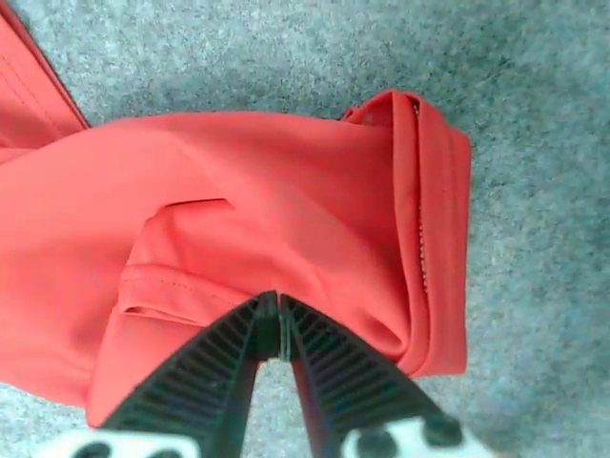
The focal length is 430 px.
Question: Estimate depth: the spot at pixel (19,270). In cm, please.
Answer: 17.6

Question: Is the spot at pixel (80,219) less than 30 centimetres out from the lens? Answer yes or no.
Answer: Yes

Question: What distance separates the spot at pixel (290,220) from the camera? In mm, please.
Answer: 147

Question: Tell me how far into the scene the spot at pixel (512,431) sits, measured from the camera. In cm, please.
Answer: 24.9

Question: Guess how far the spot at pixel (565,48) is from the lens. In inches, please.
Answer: 7.1

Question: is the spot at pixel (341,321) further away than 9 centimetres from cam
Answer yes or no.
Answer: Yes

